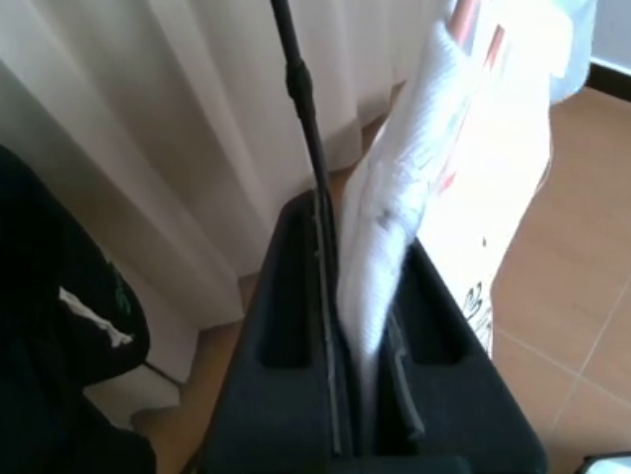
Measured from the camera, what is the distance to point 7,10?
0.583m

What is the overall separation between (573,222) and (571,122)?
0.359 m

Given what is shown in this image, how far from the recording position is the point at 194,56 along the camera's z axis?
33.33 inches

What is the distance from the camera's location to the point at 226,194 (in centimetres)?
112.4

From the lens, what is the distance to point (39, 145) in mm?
681

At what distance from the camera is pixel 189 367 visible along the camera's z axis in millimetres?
1330

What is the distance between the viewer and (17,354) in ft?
1.255

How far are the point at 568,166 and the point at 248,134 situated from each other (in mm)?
946

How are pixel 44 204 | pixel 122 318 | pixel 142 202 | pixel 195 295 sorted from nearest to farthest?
pixel 44 204 < pixel 122 318 < pixel 142 202 < pixel 195 295

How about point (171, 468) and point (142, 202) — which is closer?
point (142, 202)

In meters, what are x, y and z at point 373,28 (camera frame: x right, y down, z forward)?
(0.137, -0.502, 1.264)

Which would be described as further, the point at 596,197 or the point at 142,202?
the point at 596,197

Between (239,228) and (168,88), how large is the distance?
0.475m

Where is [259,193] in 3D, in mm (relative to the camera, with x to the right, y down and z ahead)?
(-135, -105, 1247)

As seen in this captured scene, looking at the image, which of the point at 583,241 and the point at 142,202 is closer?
the point at 142,202

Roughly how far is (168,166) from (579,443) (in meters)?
1.039

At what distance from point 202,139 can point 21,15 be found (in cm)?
40.0

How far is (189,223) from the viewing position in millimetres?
1094

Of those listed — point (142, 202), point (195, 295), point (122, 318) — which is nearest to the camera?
point (122, 318)

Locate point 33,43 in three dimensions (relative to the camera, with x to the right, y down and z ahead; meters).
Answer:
(-0.344, -0.236, 0.624)

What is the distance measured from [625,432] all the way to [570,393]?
12.7 centimetres

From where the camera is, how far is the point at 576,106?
1.609 meters

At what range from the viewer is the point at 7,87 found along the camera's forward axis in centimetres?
60.9
